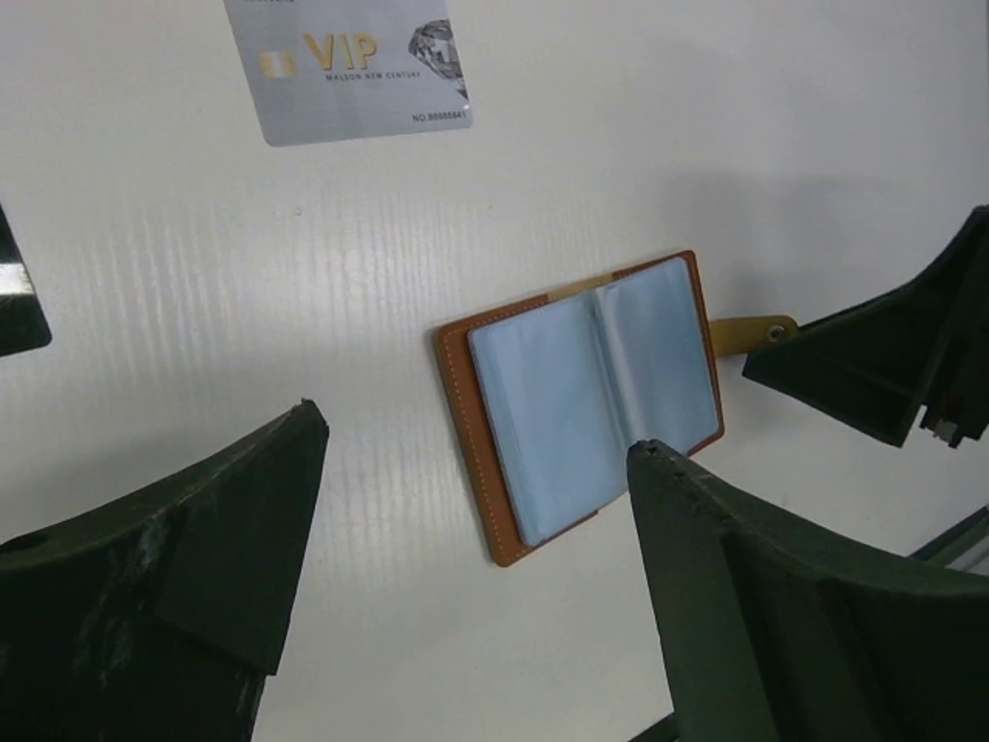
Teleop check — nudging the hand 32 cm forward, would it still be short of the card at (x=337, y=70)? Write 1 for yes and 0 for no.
0
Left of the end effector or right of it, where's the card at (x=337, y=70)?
I'd say left.
